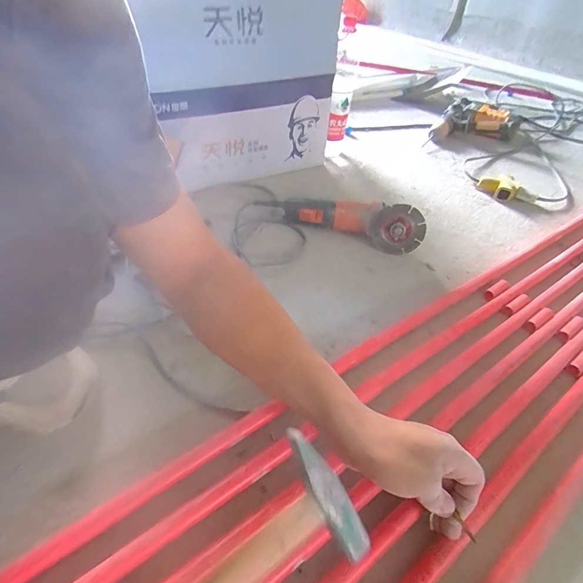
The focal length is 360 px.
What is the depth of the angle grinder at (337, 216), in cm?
73.4
